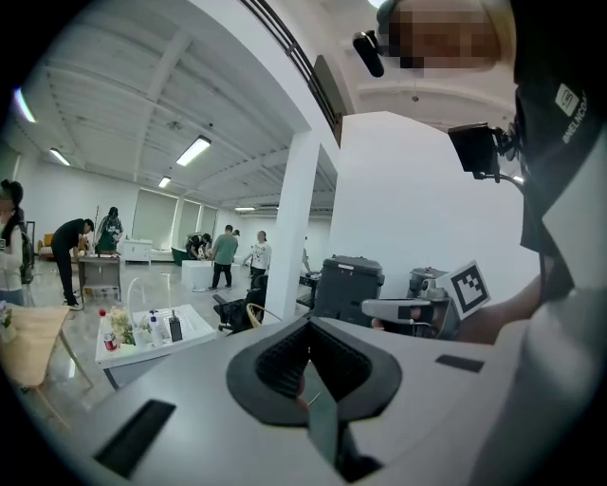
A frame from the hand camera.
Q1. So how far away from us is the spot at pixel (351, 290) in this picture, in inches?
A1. Looks like 46.1 in.

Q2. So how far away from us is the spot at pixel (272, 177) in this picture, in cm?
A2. 318.0 cm from the camera.

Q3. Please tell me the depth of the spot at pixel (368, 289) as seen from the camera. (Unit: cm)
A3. Estimated at 111.4 cm.

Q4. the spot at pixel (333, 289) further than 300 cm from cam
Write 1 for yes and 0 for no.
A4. 0

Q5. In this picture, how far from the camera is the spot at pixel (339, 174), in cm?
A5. Looks like 211.8 cm.

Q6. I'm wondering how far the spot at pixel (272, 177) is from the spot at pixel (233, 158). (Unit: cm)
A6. Around 101.2 cm, point to point.

